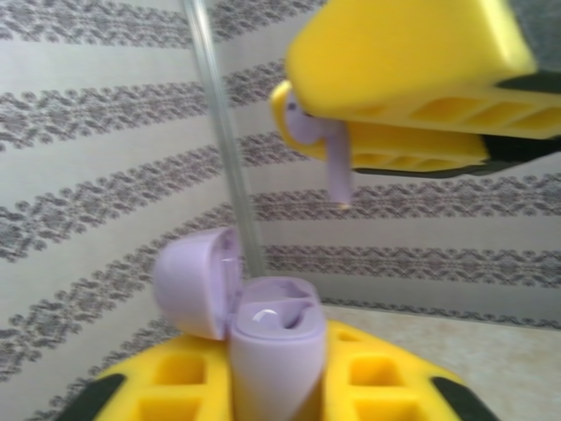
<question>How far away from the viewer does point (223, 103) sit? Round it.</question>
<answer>0.75 m.</answer>
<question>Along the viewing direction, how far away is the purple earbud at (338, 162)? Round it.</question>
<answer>0.08 m.</answer>
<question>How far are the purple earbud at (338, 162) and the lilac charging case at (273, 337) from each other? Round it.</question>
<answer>0.04 m.</answer>
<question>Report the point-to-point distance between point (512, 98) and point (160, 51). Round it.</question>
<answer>0.71 m.</answer>
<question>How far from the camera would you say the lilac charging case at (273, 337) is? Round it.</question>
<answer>0.06 m.</answer>
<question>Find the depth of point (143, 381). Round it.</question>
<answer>0.06 m.</answer>
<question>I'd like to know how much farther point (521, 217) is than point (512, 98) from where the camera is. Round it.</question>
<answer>0.51 m.</answer>
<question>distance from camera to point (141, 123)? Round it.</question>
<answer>0.61 m.</answer>
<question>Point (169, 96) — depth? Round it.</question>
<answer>0.67 m.</answer>
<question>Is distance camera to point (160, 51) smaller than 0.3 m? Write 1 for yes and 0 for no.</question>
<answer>0</answer>
